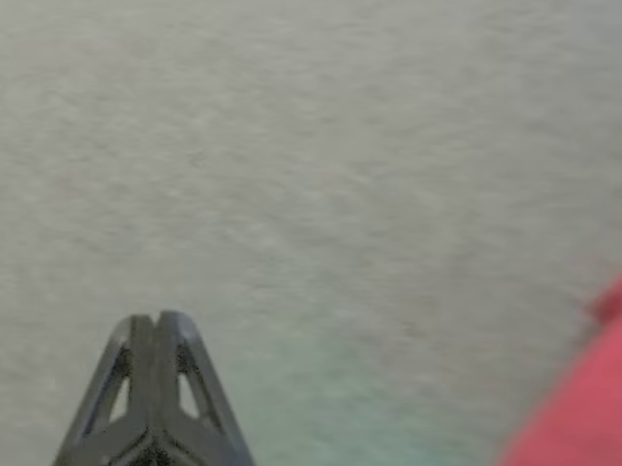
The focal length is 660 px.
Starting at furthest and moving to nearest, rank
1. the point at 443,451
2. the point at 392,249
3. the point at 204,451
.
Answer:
the point at 392,249, the point at 443,451, the point at 204,451

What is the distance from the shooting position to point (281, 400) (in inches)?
5.53

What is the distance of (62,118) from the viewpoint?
0.222m

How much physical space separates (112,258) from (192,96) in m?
0.063

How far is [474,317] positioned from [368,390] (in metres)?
0.025

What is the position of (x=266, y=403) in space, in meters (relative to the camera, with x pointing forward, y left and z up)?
(0.141, 0.009, -0.036)

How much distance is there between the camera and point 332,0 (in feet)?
0.732

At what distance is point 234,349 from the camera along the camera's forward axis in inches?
5.92

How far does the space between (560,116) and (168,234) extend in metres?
0.096

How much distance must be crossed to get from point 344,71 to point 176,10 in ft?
0.271

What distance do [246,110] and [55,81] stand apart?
3.41 inches

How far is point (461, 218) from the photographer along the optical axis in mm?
158

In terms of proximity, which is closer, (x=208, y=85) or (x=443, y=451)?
(x=443, y=451)

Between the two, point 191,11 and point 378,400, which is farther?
point 191,11

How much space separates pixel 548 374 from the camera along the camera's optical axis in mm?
132

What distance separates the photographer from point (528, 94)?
177 millimetres

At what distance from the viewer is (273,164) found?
18.2 centimetres

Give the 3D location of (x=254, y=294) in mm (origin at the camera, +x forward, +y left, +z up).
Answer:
(158, 13, -15)

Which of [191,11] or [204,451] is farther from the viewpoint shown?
[191,11]

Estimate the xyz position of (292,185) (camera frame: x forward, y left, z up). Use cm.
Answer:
(17.6, 0.5, 1.2)

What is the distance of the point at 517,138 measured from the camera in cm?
16.9

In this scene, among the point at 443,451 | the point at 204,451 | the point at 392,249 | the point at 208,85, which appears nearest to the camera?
the point at 204,451

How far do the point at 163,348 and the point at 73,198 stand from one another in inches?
4.66
